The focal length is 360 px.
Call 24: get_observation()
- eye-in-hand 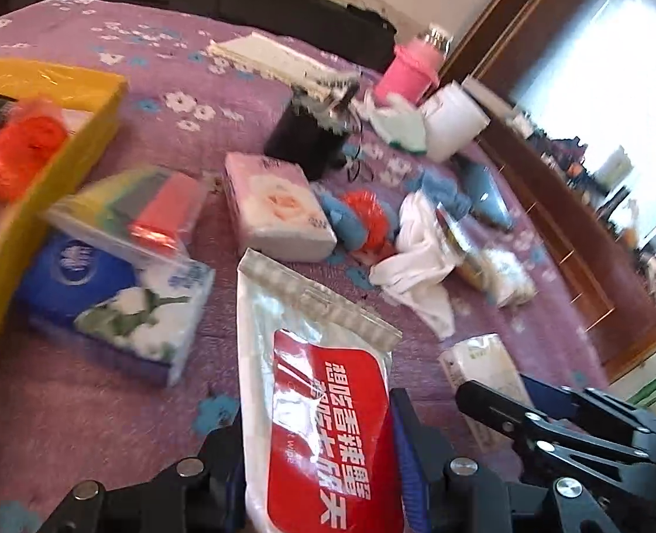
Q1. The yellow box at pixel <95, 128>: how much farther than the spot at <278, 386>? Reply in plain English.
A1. The yellow box at pixel <95, 128> is 60 millimetres farther back.

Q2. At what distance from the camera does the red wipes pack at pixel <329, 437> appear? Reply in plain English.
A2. It's 94 millimetres away.

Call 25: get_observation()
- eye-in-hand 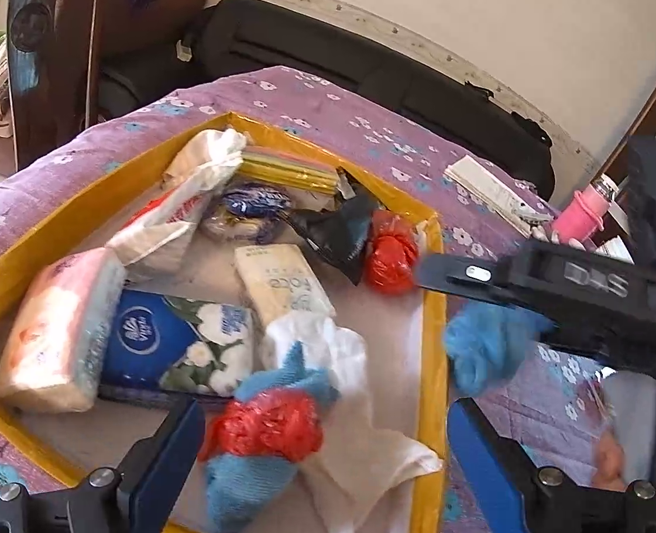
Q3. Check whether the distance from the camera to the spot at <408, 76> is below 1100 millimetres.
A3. No.

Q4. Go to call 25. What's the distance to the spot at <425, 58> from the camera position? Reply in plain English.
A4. The depth is 1522 millimetres.

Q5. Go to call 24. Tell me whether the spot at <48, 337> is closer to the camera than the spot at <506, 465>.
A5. Yes.

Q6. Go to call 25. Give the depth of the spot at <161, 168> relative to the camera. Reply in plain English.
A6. 249 millimetres from the camera.

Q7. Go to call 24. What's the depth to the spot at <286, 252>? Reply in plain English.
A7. Looks like 203 millimetres.

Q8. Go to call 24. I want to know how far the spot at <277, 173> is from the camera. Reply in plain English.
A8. 226 millimetres or so.

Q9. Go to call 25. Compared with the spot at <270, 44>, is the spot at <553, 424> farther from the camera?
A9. No.

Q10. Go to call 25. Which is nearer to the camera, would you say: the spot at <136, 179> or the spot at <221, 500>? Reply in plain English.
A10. The closer one is the spot at <221, 500>.

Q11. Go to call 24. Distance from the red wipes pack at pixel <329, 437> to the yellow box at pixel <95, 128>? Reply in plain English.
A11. That's roughly 195 millimetres.

